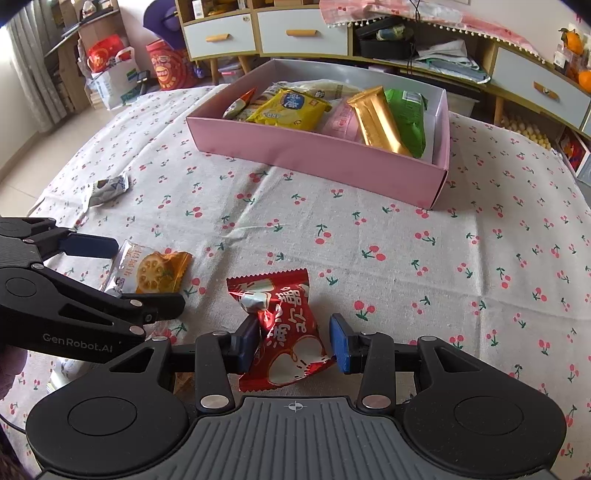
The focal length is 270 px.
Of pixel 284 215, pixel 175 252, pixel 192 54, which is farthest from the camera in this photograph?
pixel 192 54

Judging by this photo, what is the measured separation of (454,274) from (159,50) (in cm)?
159.2

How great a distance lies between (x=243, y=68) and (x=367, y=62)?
55.2 cm

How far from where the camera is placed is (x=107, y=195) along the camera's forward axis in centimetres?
24.5

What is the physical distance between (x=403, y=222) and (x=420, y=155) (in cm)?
7.6

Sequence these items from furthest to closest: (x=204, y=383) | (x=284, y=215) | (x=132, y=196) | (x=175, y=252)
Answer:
1. (x=132, y=196)
2. (x=284, y=215)
3. (x=175, y=252)
4. (x=204, y=383)

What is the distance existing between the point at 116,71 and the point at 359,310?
6.073 ft

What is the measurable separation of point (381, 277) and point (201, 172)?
194mm

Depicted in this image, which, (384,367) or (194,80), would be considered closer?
(384,367)

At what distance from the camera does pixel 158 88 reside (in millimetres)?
1267

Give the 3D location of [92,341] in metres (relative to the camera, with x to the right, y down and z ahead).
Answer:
(-0.083, 0.035, 0.085)

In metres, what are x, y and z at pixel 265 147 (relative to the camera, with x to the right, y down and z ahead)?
(-0.028, -0.096, 0.234)

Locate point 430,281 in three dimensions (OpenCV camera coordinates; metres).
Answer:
(0.092, 0.018, 0.174)

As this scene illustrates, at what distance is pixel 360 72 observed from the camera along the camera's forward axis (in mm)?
299

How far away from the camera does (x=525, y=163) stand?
0.245 m

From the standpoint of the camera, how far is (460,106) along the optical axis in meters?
0.824

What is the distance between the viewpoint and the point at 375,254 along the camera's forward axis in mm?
190

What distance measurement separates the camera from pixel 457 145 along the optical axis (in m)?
0.263

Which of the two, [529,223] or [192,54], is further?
[192,54]

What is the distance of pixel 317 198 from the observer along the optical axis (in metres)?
0.224

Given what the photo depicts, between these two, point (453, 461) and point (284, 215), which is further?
point (284, 215)

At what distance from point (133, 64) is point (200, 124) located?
1.677 m

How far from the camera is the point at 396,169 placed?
19.4 centimetres
